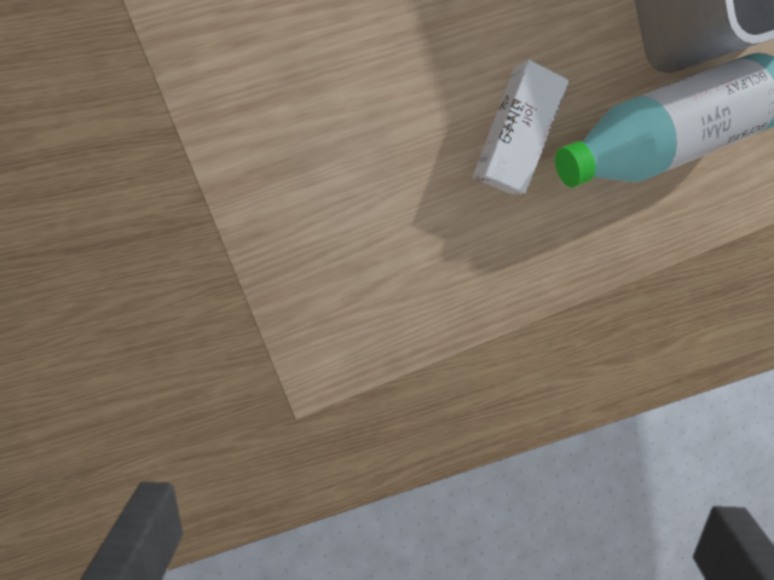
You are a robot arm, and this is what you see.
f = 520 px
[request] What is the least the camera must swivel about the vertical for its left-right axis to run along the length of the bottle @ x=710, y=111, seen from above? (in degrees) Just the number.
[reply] 21
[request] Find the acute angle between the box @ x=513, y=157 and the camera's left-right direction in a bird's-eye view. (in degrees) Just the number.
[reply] 69
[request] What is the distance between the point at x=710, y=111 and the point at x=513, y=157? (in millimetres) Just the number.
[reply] 138
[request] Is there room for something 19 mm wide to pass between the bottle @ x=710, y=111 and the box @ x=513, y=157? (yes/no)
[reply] no
